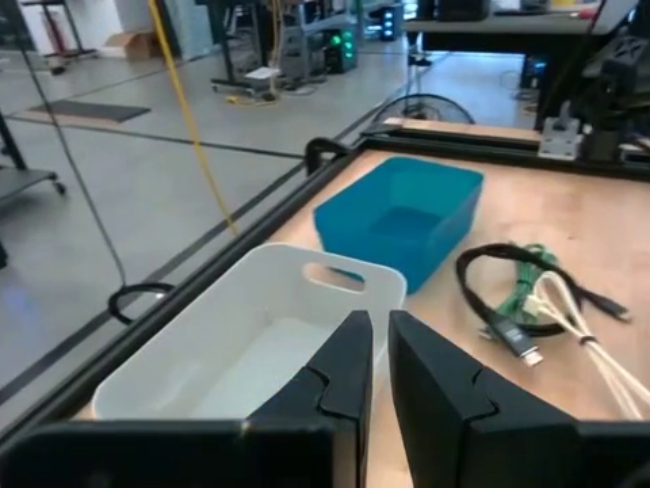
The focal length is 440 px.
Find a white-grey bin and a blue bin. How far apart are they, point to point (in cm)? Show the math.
White-grey bin: pixel (264, 338), depth ≈ 38.8 cm
Blue bin: pixel (402, 216), depth ≈ 56.1 cm
Gap in the image plane ≈ 19.1 cm
Depth gap = 56.1 − 38.8 = 17.3 cm
Distance = √(gap in the image plane² + depth gap²) = √(19.1² + 17.3²) = 25.8 cm
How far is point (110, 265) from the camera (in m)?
2.08
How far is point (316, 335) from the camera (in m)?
0.39
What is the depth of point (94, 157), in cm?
323.4
